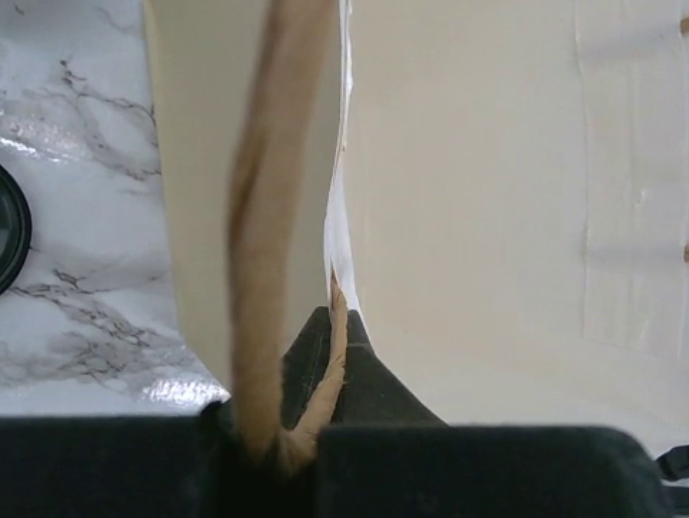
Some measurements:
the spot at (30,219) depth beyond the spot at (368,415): 22.3 centimeters
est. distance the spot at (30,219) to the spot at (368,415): 28.5 centimeters
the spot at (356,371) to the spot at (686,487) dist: 78.2 centimeters
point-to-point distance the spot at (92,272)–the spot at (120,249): 2.1 centimeters
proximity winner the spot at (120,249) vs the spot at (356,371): the spot at (356,371)
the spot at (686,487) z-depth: 69.3 centimeters
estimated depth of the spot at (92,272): 33.6 centimeters
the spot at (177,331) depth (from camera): 36.3 centimeters
